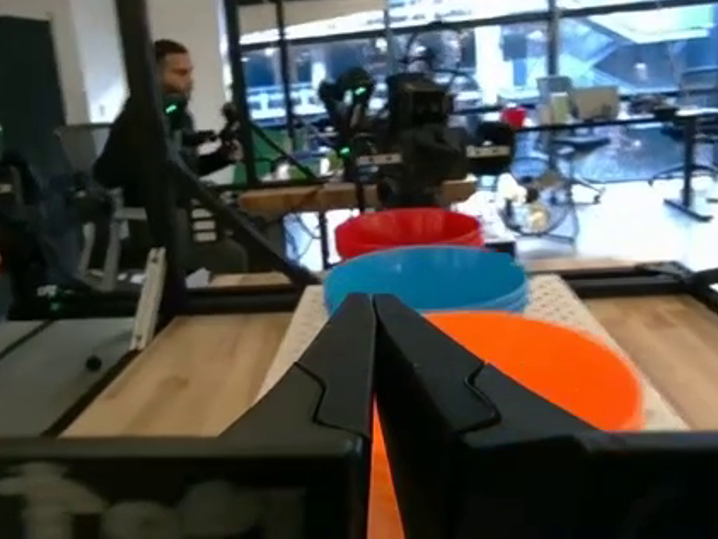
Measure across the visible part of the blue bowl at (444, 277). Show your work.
True span ≈ 12.1 cm
Opposite edges: (324, 280), (525, 278)
Apparent span = √((525 - 324)² + (280 - 278)²) = 201 px
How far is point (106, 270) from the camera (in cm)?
236.3
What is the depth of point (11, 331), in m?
3.115
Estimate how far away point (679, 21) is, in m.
4.477
